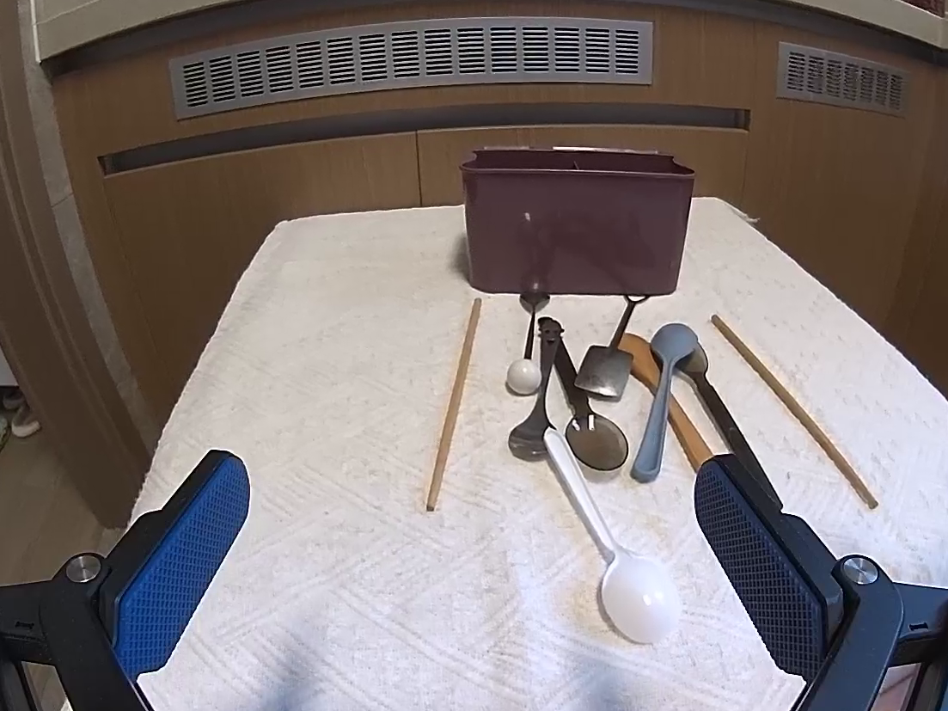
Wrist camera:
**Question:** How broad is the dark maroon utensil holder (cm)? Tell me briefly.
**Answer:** Around 17.7 cm across.

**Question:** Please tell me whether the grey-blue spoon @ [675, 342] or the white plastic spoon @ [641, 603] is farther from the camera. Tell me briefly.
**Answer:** the grey-blue spoon

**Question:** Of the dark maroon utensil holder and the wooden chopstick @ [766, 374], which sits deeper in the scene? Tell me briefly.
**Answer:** The dark maroon utensil holder.

